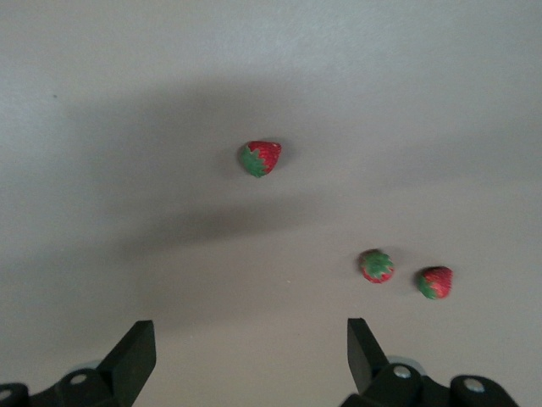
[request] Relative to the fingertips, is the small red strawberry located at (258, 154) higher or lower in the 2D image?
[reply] higher
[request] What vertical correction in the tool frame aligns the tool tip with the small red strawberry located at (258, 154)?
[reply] up: 0.088 meters
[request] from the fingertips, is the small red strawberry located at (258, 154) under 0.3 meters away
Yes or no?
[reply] yes
